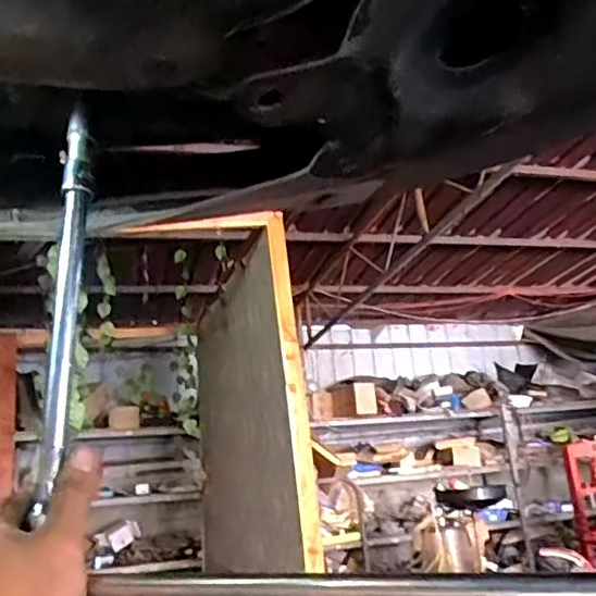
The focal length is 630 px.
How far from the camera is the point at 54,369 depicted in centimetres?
38.3

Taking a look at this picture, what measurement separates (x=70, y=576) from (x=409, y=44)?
309mm

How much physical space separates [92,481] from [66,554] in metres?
0.05

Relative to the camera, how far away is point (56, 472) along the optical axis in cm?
35.7

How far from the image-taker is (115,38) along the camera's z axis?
313mm

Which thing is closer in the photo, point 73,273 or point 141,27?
point 141,27

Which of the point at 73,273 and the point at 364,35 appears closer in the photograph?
the point at 364,35

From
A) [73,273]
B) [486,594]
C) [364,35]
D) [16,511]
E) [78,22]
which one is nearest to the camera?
[486,594]

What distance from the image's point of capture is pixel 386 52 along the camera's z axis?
0.29 meters

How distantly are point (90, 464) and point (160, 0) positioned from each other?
256mm

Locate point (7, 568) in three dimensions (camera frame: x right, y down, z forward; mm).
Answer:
(-143, 133, 308)

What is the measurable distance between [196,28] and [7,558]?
0.28 metres

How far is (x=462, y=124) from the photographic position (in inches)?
14.15

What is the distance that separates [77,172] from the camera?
0.44 metres

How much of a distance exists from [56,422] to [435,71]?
291 mm

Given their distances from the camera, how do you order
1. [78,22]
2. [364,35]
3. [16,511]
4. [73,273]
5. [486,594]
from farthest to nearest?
1. [73,273]
2. [16,511]
3. [78,22]
4. [364,35]
5. [486,594]

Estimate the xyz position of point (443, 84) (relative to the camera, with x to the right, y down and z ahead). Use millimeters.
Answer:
(77, -113, 330)

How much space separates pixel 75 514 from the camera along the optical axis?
33.8 centimetres

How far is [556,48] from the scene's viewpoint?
329mm

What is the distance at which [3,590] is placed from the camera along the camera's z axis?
0.989 feet

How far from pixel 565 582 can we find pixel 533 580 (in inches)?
0.43

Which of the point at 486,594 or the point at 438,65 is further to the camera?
the point at 438,65

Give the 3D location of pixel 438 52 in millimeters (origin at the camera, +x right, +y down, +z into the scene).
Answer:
(70, -122, 313)
